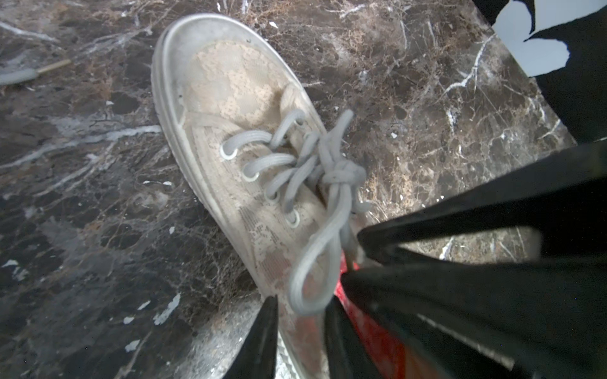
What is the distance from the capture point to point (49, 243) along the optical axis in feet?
0.388

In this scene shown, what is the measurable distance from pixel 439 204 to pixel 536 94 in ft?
1.483

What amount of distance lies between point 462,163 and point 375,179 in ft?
0.416

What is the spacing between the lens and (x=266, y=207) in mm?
101

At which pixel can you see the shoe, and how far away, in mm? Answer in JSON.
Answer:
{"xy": [249, 137], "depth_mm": 107}

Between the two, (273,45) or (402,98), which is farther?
(402,98)

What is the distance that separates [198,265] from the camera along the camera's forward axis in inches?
5.46

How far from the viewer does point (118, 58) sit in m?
0.153

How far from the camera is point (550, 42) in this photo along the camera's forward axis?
36.6 cm

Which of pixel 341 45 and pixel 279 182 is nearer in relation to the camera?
pixel 279 182

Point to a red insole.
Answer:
[371,327]

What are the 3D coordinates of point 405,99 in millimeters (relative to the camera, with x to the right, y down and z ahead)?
(122, -90, 242)

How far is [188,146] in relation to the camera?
110mm

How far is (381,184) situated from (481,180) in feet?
0.481

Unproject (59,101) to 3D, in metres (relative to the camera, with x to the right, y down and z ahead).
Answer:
(-0.152, -0.049, 0.135)

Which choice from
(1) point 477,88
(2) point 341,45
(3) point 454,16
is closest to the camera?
(2) point 341,45

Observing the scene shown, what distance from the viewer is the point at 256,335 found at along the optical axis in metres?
0.071

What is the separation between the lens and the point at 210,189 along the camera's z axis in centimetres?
10.7

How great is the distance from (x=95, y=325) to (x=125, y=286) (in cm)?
2.1
